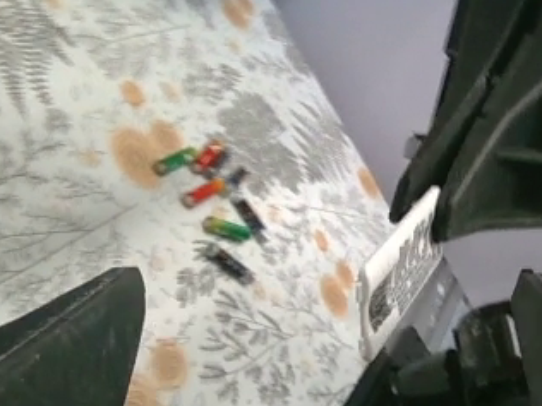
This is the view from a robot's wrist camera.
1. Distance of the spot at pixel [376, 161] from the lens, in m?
0.830 m.
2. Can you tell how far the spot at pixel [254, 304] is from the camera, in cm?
48.9 cm.
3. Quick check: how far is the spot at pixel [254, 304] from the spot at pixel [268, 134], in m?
0.193 m.
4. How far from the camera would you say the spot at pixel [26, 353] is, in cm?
9.9 cm.
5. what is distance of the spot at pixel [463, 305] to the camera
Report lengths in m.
0.838 m.
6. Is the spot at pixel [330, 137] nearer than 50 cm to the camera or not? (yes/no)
No.
